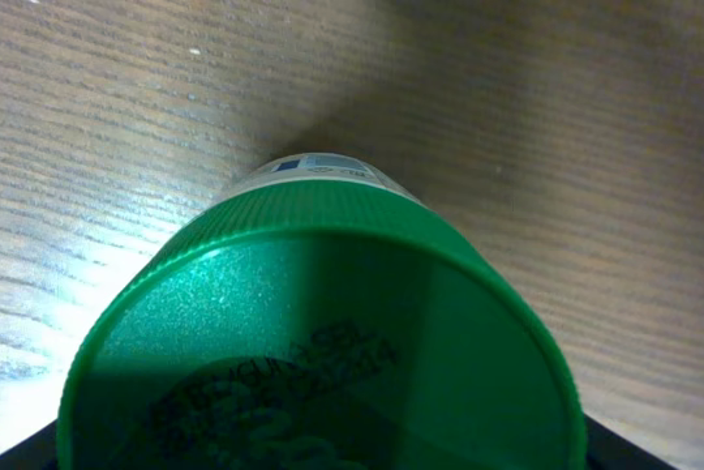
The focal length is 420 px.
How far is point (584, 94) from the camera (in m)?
0.140
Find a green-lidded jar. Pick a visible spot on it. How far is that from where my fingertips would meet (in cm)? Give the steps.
Where the fingertips would meet: at (308, 388), depth ≈ 9.5 cm
Green-lidded jar: at (317, 341), depth ≈ 5.9 cm
Forward = object depth - fingertip depth = 5.9 - 9.5 = -3.6 cm
Right of the fingertips ≈ 0.1 cm
Down from the fingertips ≈ -2.0 cm
Distance = sqrt(forward^2 + right^2 + down^2) = sqrt((-3.6)^2 + 0.1^2 + (-2.0)^2) = 4.1 cm
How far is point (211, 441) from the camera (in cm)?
6.2
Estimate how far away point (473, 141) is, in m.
0.141
